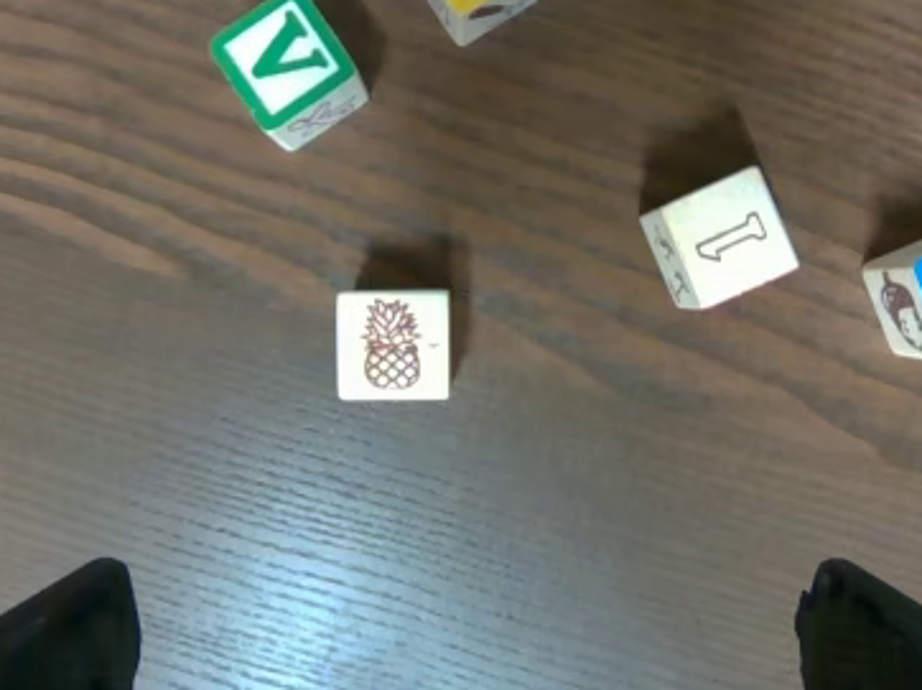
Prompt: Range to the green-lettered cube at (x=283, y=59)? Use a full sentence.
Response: From where the picture was taken, the green-lettered cube at (x=283, y=59) is about 222 mm away.

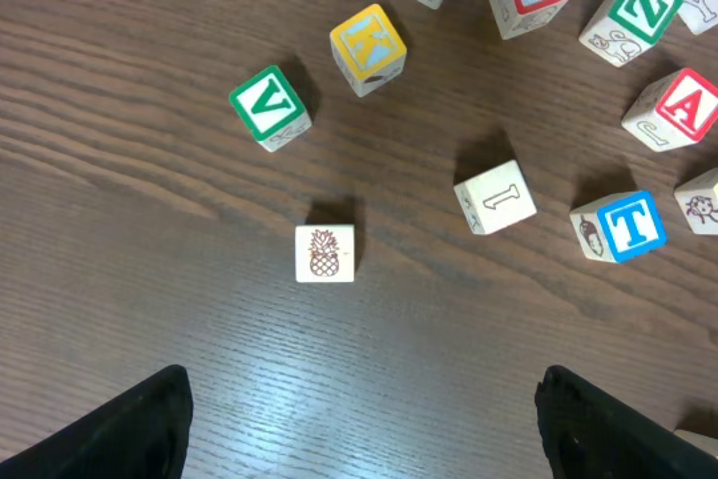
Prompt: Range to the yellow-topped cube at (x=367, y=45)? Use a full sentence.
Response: From where the picture was taken, the yellow-topped cube at (x=367, y=45) is about 221 mm away.

